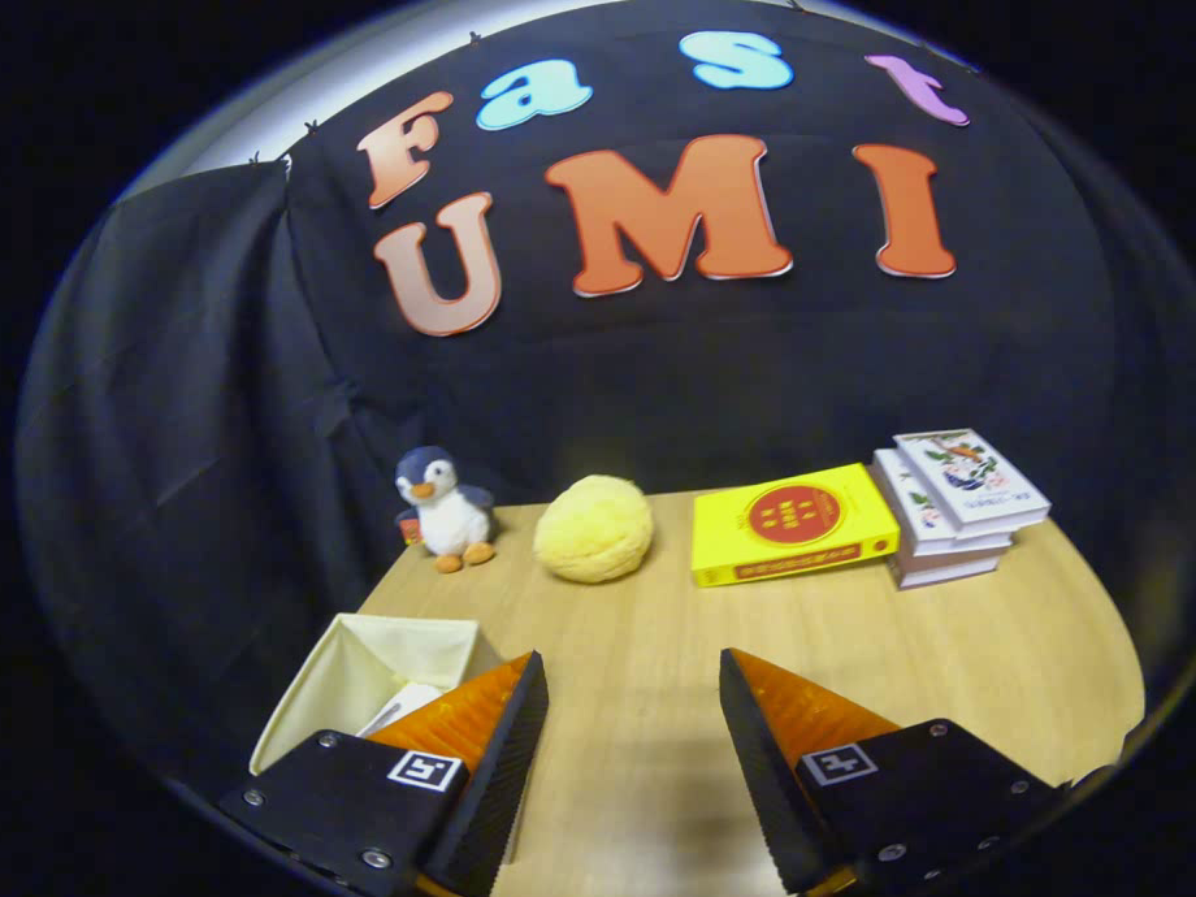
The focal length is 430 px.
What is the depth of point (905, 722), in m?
0.285
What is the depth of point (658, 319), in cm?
67.8
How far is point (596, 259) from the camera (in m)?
0.634
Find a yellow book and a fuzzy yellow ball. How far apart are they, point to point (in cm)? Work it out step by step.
Yellow book: pixel (792, 523), depth ≈ 52.0 cm
Fuzzy yellow ball: pixel (593, 528), depth ≈ 55.3 cm
Gap across the image ≈ 25.7 cm
Depth gap = 55.3 - 52.0 = 3.3 cm
Distance = sqrt(gap across the image^2 + depth gap^2) = sqrt(25.7^2 + 3.3^2) = 25.9 cm
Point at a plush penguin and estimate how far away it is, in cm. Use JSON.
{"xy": [446, 508], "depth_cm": 65.7}
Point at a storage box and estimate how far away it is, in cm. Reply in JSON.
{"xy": [368, 670], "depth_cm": 35.6}
